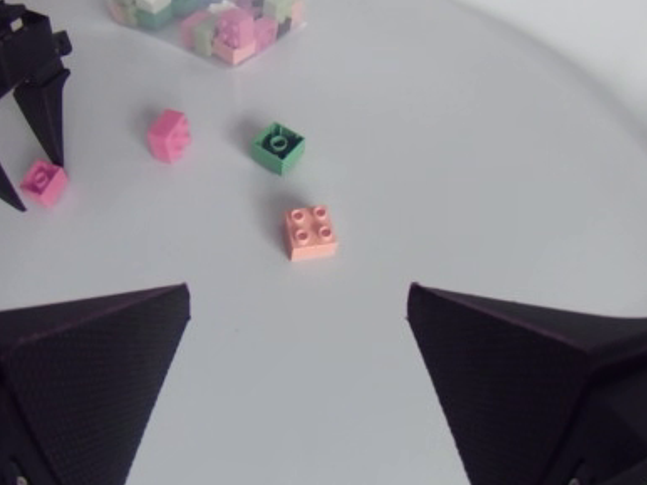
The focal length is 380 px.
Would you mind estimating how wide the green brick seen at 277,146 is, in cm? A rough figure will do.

Approximately 4 centimeters.

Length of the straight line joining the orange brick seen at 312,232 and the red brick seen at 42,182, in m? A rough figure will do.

Approximately 0.22 meters.

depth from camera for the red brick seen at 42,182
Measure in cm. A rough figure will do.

Approximately 26 centimeters.

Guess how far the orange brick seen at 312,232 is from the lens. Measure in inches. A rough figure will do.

Approximately 10 inches.

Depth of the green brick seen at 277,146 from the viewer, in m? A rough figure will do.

Approximately 0.31 meters.

